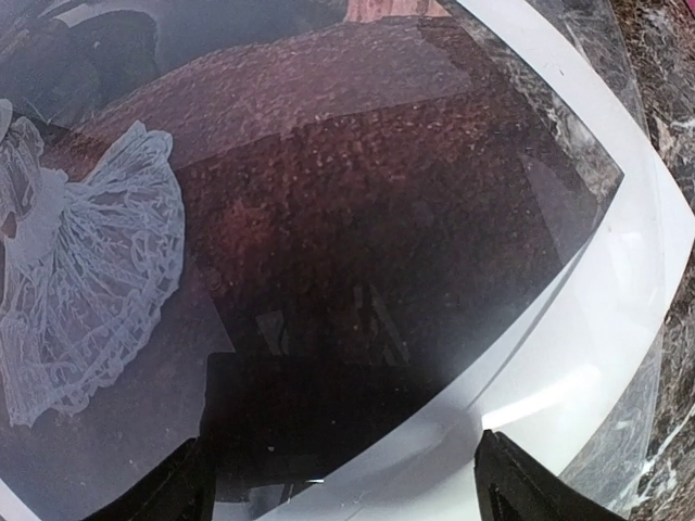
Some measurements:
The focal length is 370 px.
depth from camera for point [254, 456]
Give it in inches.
3.8 inches
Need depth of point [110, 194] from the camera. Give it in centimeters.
9.3 centimeters
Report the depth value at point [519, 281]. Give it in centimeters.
10.0 centimeters
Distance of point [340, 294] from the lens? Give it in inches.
3.8 inches
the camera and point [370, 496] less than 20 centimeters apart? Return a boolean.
true
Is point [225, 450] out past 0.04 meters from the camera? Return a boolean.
true
